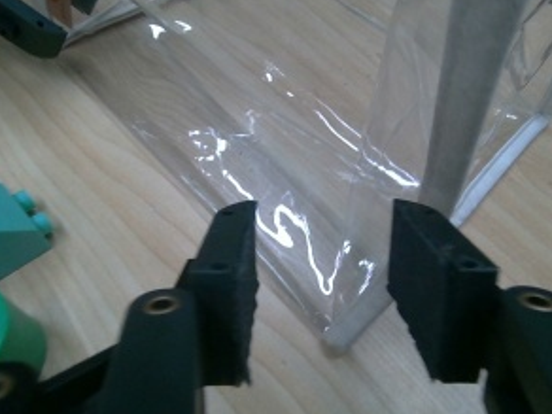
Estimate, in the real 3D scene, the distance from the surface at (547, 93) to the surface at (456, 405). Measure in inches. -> That's roughly 7.7 in.
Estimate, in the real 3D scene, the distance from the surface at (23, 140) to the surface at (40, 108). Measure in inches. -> That's roughly 0.9 in.
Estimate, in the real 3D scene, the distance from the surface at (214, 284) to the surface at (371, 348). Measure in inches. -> That's roughly 4.5 in.
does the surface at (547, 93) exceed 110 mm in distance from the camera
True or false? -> true
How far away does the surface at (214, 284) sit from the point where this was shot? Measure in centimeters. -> About 7.2 cm from the camera.
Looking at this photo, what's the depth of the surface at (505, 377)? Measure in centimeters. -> Close to 6.6 cm.
